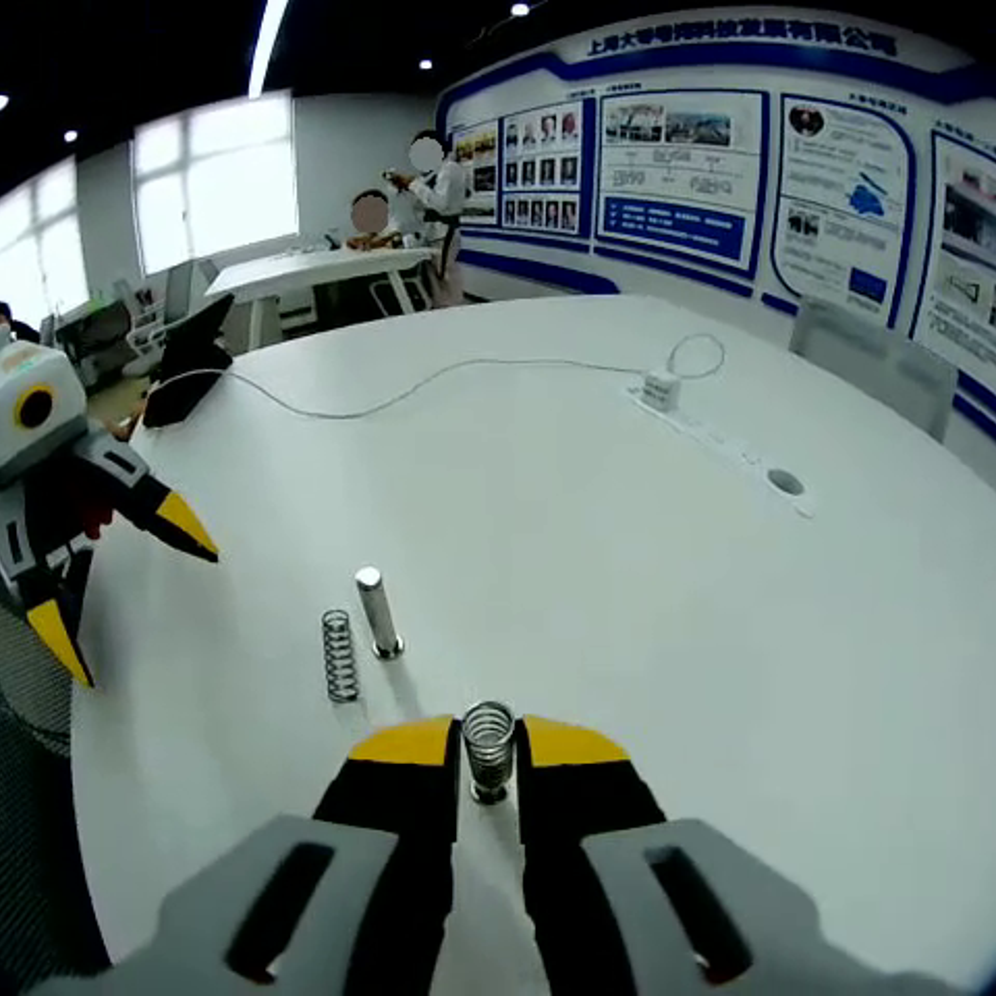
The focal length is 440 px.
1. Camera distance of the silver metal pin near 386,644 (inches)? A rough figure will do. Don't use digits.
Eight inches
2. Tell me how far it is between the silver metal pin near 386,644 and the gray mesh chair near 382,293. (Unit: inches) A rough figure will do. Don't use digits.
Ninety-two inches
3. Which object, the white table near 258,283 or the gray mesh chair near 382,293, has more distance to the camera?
The gray mesh chair
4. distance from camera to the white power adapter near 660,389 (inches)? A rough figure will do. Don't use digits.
Seventeen inches
